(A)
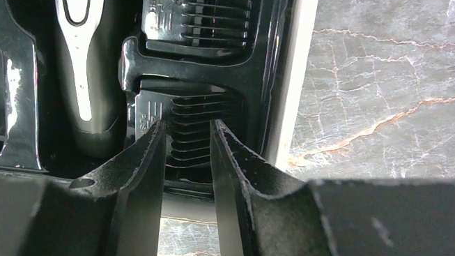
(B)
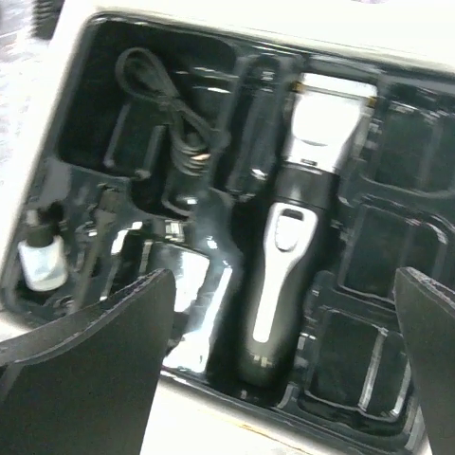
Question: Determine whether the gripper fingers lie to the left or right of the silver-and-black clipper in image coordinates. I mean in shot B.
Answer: Left

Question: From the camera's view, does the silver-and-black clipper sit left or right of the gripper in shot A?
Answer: Left

